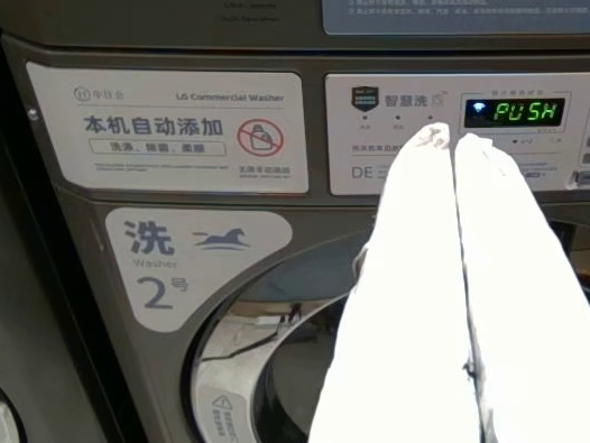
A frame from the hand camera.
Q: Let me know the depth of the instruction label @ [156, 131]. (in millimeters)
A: ~518mm
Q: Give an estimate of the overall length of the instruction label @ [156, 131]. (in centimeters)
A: ~18.4cm
